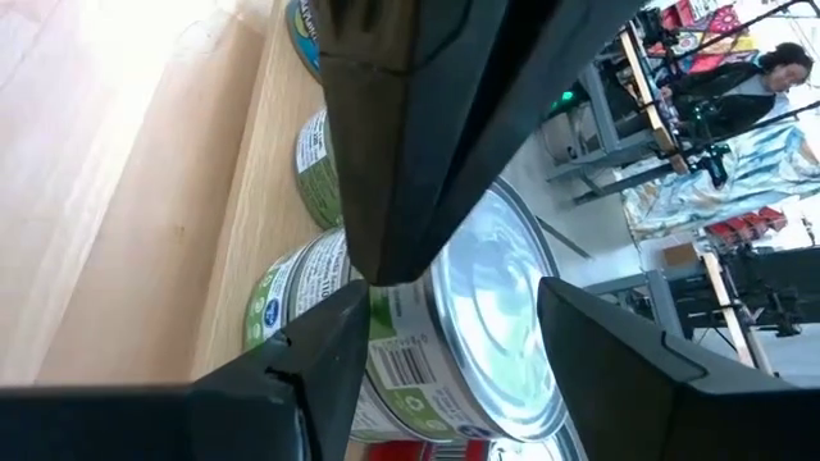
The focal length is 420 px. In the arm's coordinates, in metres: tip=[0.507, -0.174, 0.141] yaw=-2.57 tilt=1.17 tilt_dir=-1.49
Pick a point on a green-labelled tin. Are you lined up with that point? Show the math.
Green-labelled tin: pixel (317, 179)
Spot straight below the gripper: (446, 299)
Gap right in the picture: about 0.000 m
Gap up in the picture: about 0.080 m
Picture right, in the arm's axes = (cos(yaw), sin(yaw)) = (cos(-2.57), sin(-2.57)) = (-0.841, -0.541)
Picture up, in the arm's axes = (-sin(yaw), cos(yaw)) = (0.541, -0.841)
Move = gap right * picture right + gap up * picture up = 0.000 * (-0.841, -0.541) + 0.080 * (0.541, -0.841) = (0.043, -0.067) m
New position = tip + move = (0.507, -0.174) + (0.043, -0.067) = (0.550, -0.241) m
Length of the move = sqrt(0.043^2 + (-0.067)^2) = 0.080 m
Lined up (within 0.02 m)? 0.080 >= 0.02, so no
